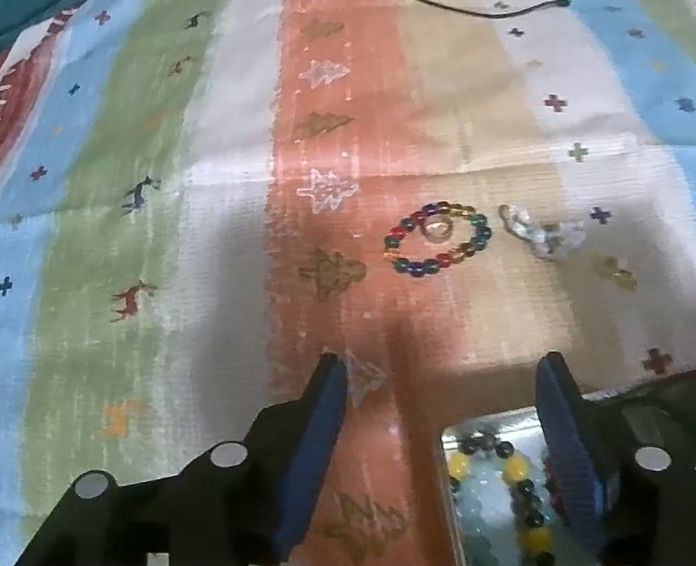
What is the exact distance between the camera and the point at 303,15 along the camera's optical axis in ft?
1.393

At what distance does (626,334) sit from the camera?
0.852ft

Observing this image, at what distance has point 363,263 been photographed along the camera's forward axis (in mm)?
295

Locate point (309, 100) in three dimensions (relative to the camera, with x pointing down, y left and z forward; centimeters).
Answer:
(-14.4, 3.4, 36.7)

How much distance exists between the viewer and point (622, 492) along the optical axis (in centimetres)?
6.7

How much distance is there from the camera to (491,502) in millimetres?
221

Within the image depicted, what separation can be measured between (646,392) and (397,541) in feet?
0.463

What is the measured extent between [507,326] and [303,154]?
0.185 metres

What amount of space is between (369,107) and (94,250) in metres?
0.235

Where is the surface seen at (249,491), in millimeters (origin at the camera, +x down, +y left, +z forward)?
(36, 18, 77)

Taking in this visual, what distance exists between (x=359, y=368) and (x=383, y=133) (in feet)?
0.588

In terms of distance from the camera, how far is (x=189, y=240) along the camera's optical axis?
0.311 meters

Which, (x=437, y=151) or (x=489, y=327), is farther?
(x=437, y=151)

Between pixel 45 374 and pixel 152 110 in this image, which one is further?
pixel 152 110

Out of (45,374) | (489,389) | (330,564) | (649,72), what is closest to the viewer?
(330,564)

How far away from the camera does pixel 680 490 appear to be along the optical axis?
6.1cm

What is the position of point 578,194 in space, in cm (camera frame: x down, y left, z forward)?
(-6.2, -16.2, 30.9)

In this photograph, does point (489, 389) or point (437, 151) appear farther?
point (437, 151)

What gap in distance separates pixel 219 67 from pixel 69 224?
0.190 metres

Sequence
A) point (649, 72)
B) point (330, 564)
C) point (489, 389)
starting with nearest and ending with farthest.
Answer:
point (330, 564), point (489, 389), point (649, 72)

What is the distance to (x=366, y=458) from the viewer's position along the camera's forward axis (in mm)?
238

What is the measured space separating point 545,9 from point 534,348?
374mm

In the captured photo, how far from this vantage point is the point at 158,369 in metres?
0.272
